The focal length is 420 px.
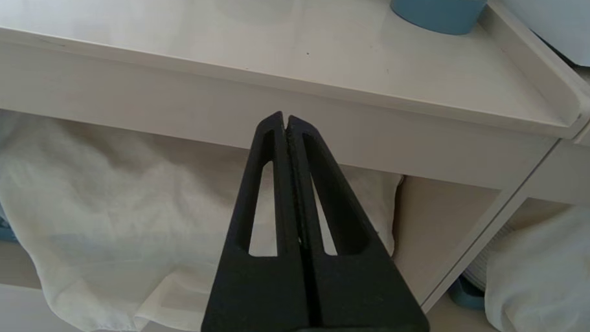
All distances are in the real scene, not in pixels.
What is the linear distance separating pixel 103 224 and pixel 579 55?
0.720m

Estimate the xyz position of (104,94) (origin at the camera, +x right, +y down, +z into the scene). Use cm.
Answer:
(-19.6, -7.4, 41.3)

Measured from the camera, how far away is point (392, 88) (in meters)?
0.433

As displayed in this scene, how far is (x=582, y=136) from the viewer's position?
1.501 feet

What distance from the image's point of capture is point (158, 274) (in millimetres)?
737

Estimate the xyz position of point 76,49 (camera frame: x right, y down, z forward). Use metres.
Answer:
(-0.207, -0.110, 0.375)

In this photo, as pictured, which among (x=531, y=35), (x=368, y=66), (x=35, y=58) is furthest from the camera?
(x=531, y=35)

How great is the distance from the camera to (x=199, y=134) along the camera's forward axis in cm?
45.5

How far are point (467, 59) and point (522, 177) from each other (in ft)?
0.497

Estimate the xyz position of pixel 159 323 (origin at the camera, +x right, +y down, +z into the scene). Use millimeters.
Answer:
(-237, 275, 728)

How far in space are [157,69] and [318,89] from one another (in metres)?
0.157

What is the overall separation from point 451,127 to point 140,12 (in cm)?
35.0

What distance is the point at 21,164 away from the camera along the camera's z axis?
0.655 meters

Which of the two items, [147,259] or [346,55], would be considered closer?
[346,55]

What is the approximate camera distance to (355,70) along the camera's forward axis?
1.456 ft

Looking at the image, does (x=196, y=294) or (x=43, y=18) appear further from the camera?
(x=196, y=294)

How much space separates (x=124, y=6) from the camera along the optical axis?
0.440 metres

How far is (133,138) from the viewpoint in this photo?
0.690 metres

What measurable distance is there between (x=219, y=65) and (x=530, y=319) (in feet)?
2.508

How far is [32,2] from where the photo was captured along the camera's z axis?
403 mm

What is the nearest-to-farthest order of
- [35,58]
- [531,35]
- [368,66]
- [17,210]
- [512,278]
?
[35,58]
[368,66]
[531,35]
[17,210]
[512,278]

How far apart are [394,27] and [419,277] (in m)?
0.389
